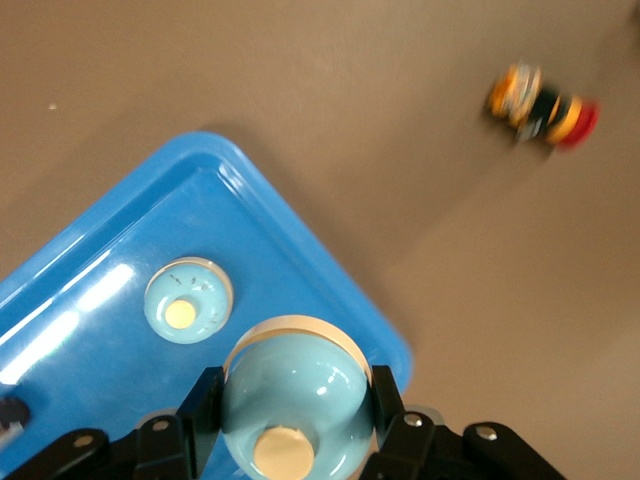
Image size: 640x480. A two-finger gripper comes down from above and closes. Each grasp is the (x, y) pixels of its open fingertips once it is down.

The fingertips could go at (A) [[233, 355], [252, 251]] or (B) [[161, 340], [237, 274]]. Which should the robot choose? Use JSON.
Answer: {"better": "B", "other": "slips"}

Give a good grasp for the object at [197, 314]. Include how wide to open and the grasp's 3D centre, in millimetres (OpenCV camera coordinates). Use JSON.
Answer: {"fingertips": [[139, 270], [241, 320]], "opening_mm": 84, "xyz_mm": [-99, 42, 293]}

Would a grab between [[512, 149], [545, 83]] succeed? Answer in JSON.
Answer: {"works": true}

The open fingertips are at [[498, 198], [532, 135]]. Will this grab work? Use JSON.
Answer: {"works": false, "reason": "finger_hits_object"}

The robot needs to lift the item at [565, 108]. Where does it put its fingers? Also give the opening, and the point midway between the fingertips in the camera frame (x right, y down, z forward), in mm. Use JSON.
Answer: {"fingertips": [[514, 165], [544, 64]], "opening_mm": 84, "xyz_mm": [172, -105, 319]}

